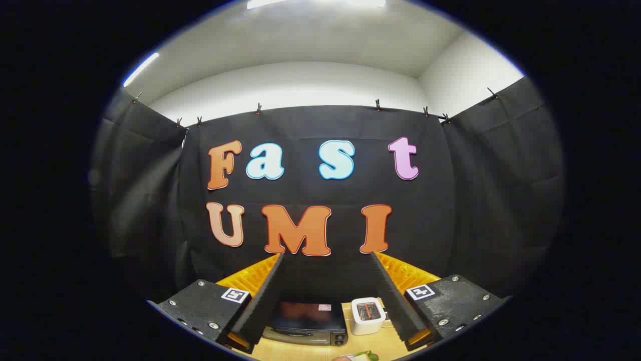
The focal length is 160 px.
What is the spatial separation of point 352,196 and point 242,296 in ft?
2.40

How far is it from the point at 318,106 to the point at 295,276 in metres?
1.11

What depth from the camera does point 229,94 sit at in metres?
1.32

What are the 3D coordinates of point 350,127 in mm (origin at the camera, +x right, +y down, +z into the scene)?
(139, -383, 849)

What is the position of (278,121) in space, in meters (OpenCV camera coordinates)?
(-0.275, -0.444, 0.871)

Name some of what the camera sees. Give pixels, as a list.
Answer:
- wooden tabletop (385, 343)

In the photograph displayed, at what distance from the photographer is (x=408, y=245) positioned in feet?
2.38

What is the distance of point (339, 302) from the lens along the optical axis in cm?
68.6

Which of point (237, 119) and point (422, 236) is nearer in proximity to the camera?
point (422, 236)

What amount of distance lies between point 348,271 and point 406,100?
1.97m

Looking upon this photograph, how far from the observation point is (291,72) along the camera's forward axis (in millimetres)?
1406

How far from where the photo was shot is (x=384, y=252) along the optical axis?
2.385 feet

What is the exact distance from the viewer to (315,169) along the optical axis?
80.1cm

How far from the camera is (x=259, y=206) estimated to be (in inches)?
30.58

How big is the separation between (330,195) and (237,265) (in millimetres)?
726

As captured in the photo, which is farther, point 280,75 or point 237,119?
point 280,75

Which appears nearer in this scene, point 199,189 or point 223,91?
point 199,189

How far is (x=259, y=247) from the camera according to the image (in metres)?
0.75
